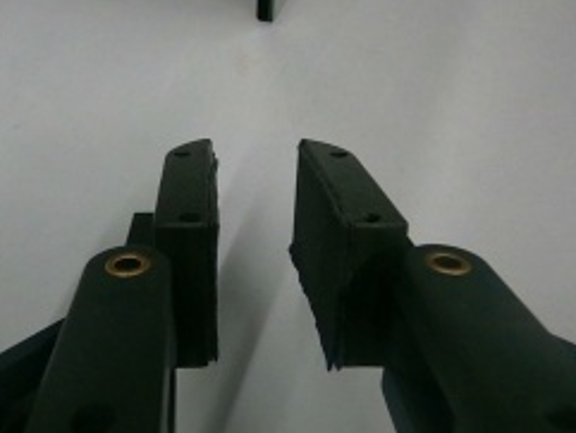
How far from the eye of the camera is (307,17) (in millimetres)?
166

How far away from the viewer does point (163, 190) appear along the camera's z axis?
83mm

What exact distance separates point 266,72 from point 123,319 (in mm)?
108

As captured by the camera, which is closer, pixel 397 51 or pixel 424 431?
pixel 424 431

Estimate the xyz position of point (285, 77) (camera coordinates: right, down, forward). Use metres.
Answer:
(-0.001, -0.041, 0.153)

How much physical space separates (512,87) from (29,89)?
146mm

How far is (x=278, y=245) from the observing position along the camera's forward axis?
129mm

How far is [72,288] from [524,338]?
89 mm

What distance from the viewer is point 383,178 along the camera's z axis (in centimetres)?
14.5

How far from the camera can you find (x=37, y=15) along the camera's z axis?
143 millimetres

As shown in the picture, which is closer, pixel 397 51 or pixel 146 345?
pixel 146 345

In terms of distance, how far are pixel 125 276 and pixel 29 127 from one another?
0.081 m

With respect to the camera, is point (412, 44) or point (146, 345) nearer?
point (146, 345)

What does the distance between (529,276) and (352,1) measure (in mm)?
101

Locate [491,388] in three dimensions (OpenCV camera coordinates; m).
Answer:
(0.021, 0.018, 0.058)

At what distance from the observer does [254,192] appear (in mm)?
134

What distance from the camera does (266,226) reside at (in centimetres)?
13.0

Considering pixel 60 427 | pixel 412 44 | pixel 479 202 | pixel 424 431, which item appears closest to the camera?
pixel 60 427

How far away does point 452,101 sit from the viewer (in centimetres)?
16.4

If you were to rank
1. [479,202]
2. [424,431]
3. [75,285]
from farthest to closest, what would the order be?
[479,202], [75,285], [424,431]

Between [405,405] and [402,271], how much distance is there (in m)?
0.019

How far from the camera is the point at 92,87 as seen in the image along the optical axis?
0.137 m

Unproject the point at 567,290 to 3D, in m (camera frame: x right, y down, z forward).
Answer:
(0.071, 0.019, 0.142)
